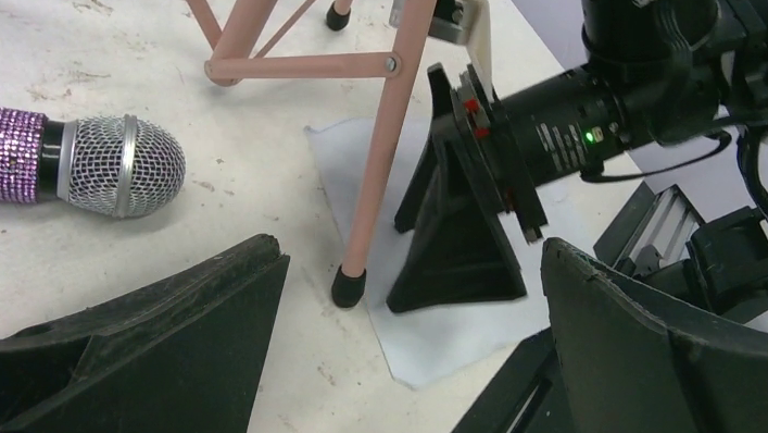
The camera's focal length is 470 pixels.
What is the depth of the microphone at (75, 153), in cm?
21.6
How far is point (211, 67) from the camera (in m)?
0.278
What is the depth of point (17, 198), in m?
0.202
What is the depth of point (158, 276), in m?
0.240
